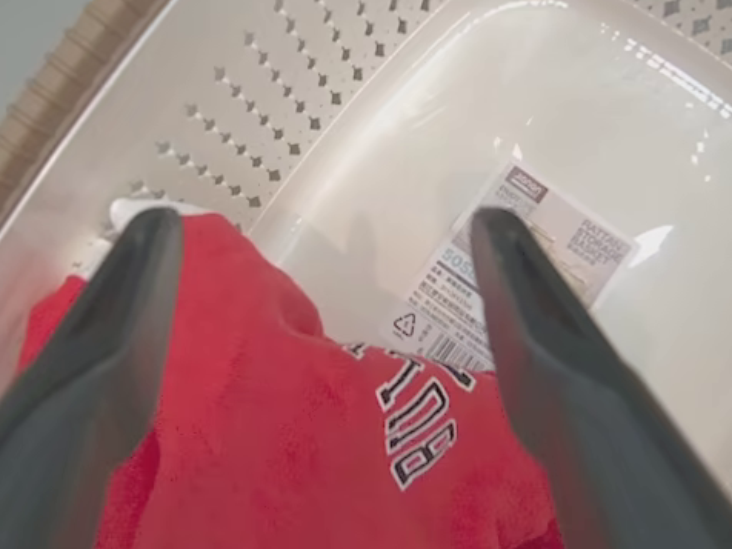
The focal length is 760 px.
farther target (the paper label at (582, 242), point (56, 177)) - The paper label at (582, 242)
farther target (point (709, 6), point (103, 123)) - Point (709, 6)
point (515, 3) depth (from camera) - 0.27 m
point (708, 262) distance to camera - 0.27 m
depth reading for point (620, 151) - 0.28 m
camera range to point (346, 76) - 0.26 m
